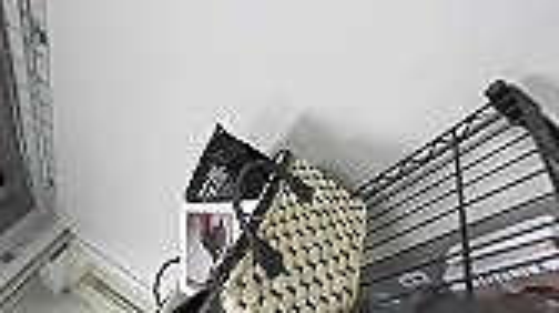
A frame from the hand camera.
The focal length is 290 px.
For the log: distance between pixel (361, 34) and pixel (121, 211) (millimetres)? Around 1100 mm.
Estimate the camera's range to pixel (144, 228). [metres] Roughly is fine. Around 1.17 m.
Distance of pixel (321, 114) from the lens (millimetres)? Around 567 mm.
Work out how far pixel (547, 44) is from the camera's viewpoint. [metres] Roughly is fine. Around 0.38 m.
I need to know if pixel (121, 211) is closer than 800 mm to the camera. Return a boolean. False
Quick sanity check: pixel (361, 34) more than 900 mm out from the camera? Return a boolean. False
